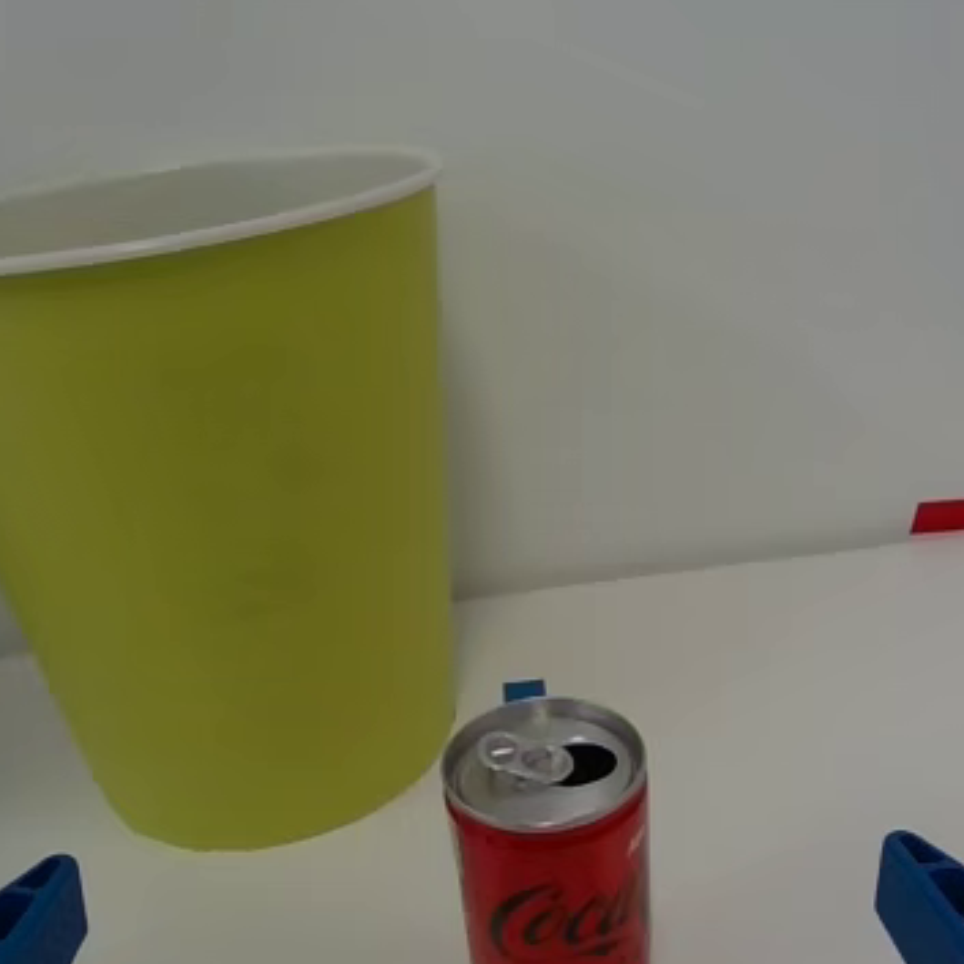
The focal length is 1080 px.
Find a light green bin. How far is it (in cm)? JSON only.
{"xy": [200, 501], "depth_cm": 32.8}
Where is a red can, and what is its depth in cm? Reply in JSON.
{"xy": [553, 891], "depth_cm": 25.8}
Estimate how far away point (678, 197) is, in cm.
47.9
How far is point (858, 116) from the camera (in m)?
0.468
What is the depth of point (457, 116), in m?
0.456
